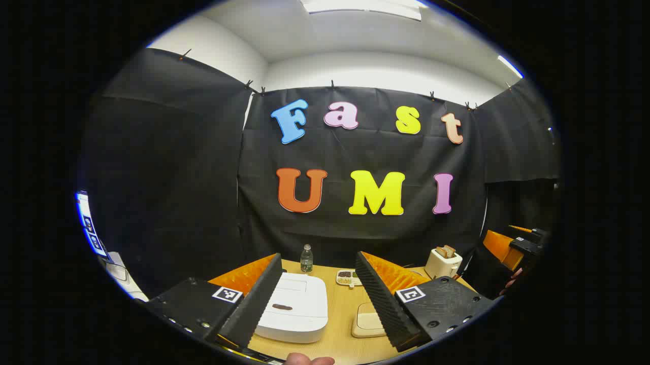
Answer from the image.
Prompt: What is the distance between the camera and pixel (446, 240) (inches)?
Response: About 30.1in.

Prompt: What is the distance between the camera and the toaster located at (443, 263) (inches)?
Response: About 19.3in.

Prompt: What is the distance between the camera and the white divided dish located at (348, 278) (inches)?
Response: About 26.0in.

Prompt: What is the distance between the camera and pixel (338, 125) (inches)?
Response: About 37.4in.

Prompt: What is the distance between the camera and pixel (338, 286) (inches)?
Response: About 23.4in.

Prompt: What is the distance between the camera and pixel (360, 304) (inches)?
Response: About 17.6in.

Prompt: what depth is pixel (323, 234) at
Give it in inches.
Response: About 36.3in.

